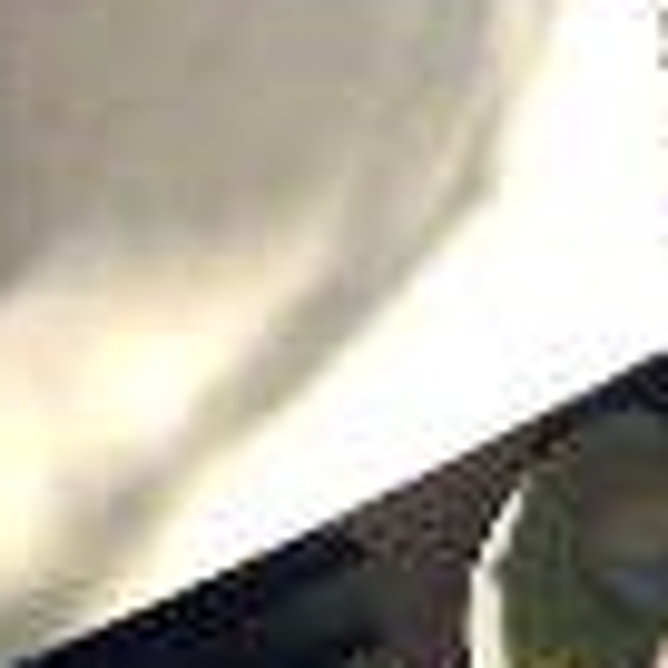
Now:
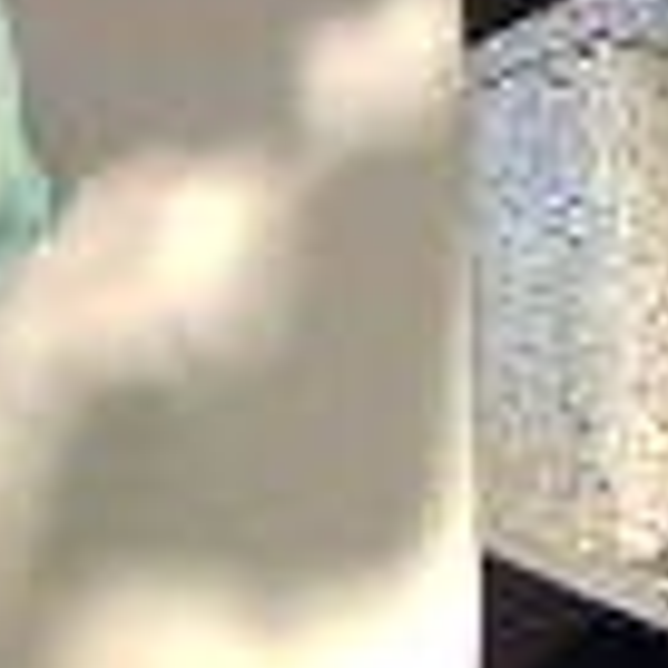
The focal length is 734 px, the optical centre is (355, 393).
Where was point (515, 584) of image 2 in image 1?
hidden
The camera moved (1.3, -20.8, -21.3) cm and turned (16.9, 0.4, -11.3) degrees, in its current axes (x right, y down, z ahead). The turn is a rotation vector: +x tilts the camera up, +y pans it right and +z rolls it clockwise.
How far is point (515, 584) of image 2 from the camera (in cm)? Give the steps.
Match in image 1: hidden, so can't triangulate
Depth: about 136.3 cm
